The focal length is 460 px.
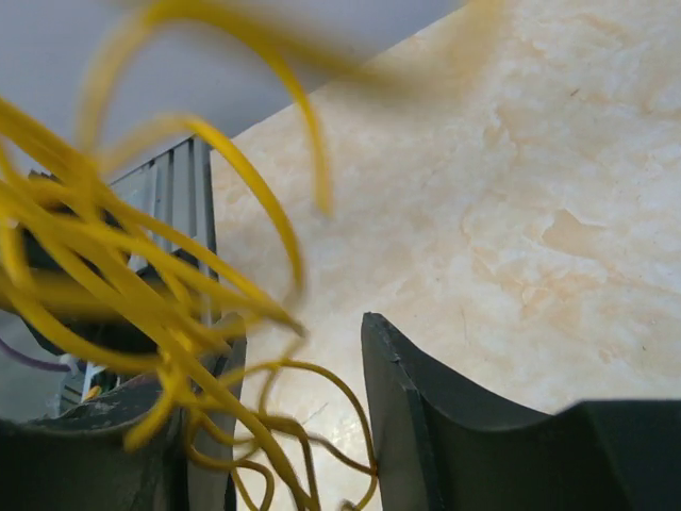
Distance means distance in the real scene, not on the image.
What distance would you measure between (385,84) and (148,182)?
299 millimetres

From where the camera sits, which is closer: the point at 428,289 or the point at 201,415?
the point at 201,415

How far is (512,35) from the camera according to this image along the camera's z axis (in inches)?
16.89

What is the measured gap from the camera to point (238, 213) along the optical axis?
43.6 cm

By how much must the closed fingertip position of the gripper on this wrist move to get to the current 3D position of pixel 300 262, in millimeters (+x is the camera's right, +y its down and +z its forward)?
(-19, -16, 201)

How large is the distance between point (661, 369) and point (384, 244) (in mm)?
178

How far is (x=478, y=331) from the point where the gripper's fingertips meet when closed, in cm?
15.1

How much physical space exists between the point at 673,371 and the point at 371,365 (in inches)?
7.24

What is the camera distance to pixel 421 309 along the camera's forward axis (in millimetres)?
292

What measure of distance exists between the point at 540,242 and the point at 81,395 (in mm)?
366

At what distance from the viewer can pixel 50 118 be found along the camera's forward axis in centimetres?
52.1

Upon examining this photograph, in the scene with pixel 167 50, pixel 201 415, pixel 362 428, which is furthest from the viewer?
pixel 167 50

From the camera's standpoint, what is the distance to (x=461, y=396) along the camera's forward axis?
0.269 ft

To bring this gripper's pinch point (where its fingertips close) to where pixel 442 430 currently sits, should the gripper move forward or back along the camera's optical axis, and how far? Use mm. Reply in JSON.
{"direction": "back", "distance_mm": 90}

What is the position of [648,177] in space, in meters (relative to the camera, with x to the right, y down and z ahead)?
(0.185, -0.047, 0.284)

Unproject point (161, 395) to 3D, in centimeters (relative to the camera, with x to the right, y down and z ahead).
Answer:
(-3.2, 2.5, 7.9)

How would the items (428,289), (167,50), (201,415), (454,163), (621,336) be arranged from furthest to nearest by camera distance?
1. (167,50)
2. (454,163)
3. (428,289)
4. (621,336)
5. (201,415)

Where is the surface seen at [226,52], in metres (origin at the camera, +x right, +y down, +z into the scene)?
(-0.130, -0.231, 0.517)

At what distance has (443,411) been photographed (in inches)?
2.81

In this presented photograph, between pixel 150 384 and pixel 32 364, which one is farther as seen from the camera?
pixel 32 364

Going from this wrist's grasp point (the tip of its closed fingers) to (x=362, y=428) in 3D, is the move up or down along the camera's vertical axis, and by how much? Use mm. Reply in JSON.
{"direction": "down", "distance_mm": 76}

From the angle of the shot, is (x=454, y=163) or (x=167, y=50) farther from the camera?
(x=167, y=50)

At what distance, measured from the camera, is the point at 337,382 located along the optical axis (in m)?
0.274

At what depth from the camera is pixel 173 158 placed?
56.3 cm

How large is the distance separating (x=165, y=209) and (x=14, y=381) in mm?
220

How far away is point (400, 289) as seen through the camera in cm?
30.8
